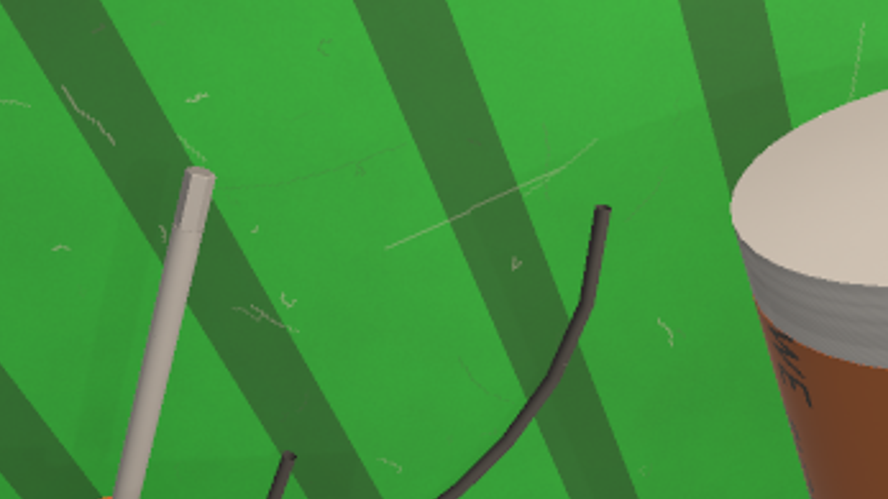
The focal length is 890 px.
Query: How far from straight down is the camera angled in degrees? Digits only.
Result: 26
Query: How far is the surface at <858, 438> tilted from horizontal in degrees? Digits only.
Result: 63
